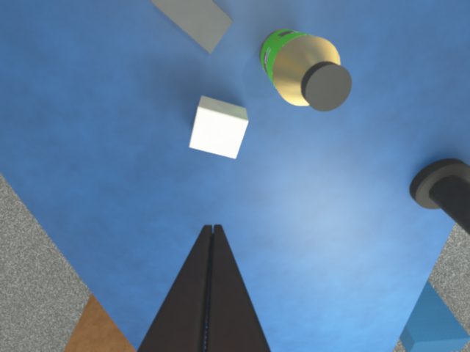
- How far do I need to slide sideways to line up with the block near column 197, row 20?
- 2.3 cm left
- How far should the hand move laterally to line up with the bottle near column 298, row 69?
- 5.9 cm right
- which one closer to gripper, the block near column 219, row 127 or the spot at pixel column 242, row 81?
- the block near column 219, row 127
- How far does the hand need to go straight ahead to be even with the bottle near column 298, row 69?
- 10.2 cm
- Where does the spot at pixel column 317, row 12 sit, left or right, with respect to the gripper?
- right
- Measure the sideways offset of the spot at pixel column 210, row 94 from the jaws.
- 1.6 cm left
